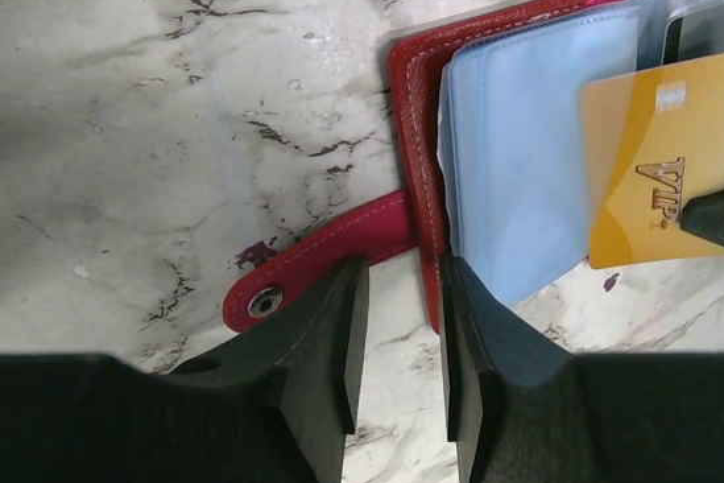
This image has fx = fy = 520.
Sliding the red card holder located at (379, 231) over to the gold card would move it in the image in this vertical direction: up.
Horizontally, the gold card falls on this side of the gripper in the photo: right
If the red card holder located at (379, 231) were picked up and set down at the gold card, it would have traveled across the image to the right.
